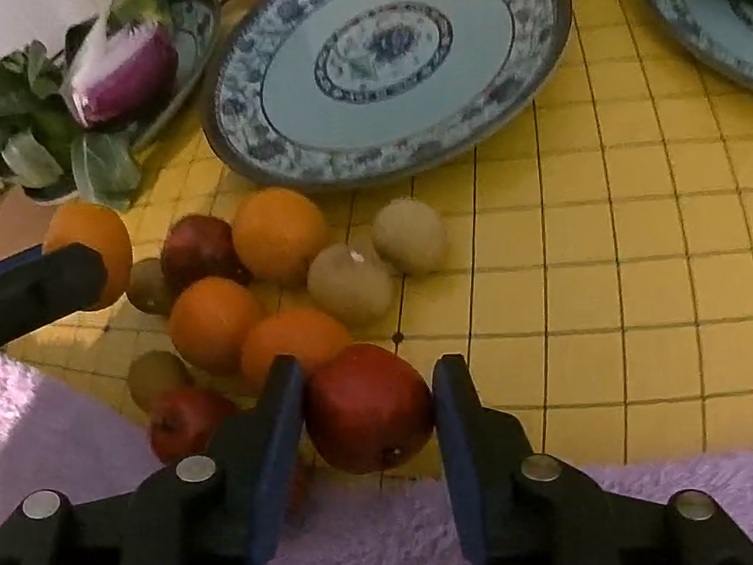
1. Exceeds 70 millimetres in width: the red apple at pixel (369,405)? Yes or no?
No.
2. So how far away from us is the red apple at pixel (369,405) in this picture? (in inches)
4.4 inches.
